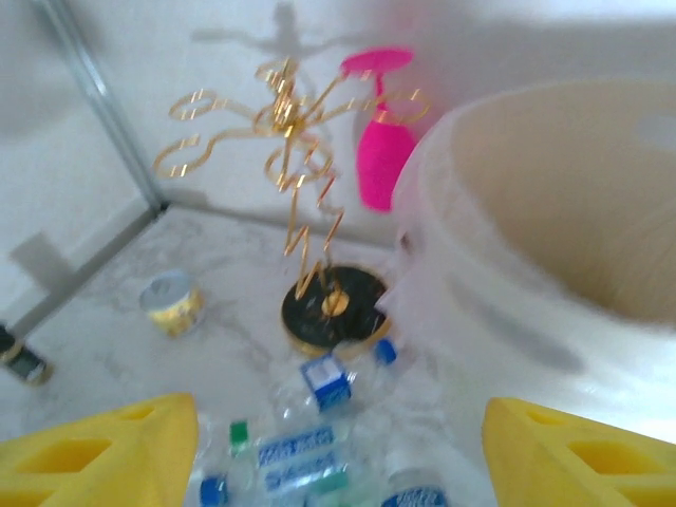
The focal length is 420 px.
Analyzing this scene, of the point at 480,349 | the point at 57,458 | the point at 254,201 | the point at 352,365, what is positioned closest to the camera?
the point at 57,458

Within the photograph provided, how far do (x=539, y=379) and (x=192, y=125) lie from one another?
0.65 meters

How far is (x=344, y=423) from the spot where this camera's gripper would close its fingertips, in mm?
407

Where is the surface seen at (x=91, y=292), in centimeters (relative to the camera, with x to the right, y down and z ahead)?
(-41.8, 5.9, 69.9)

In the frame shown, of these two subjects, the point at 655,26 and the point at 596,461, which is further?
the point at 655,26

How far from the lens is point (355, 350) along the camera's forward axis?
1.673 ft

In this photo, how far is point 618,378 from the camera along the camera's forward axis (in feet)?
0.63

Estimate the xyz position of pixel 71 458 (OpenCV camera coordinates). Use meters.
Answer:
(-0.047, 0.035, 0.072)

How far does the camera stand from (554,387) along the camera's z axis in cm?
22.6

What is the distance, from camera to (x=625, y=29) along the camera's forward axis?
36.5 cm

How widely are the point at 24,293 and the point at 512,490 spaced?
0.84m

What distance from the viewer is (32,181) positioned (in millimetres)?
672

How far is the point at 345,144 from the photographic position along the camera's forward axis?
1.917 feet

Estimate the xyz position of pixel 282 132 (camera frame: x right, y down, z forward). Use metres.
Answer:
(-0.052, -0.116, 0.388)

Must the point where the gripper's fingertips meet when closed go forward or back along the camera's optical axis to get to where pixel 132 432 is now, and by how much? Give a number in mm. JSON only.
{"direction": "back", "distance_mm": 22}

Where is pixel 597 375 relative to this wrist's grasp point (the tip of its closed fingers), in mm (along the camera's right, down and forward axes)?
(125, 21, 106)

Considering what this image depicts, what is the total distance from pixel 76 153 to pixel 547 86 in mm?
745

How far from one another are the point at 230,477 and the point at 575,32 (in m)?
0.54

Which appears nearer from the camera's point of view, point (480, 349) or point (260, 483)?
point (480, 349)

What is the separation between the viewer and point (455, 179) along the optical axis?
0.26 metres

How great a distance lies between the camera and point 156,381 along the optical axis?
1.801 ft

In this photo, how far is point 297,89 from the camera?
1.813 feet

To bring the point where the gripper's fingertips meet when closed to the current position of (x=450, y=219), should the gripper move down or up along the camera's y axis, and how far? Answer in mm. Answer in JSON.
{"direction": "up", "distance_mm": 58}

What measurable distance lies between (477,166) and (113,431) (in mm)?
342

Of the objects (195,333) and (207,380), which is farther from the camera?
(195,333)

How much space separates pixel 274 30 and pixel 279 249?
1.088ft

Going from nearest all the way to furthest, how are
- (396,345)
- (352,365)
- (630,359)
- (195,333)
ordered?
(630,359) → (352,365) → (396,345) → (195,333)
